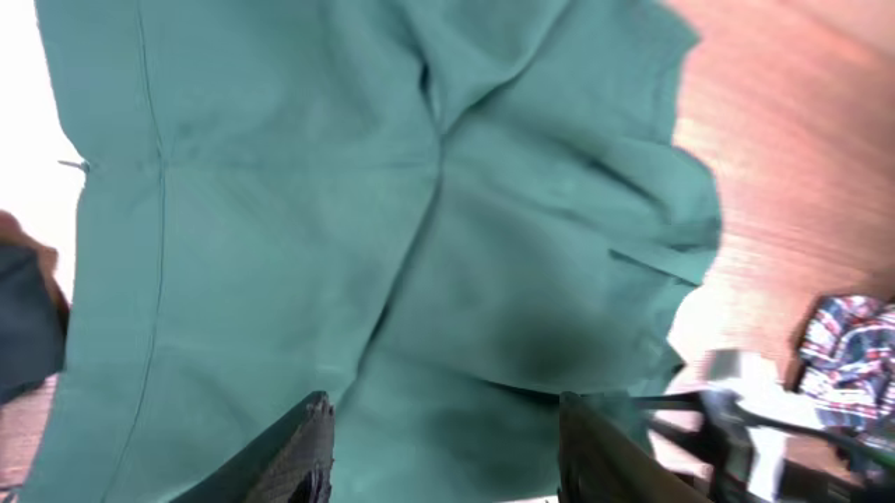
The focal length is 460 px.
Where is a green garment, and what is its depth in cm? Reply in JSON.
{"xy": [386, 169], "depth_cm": 30.2}
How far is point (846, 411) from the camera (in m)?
0.51
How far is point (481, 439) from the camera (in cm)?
35.1
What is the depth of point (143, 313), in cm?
25.5
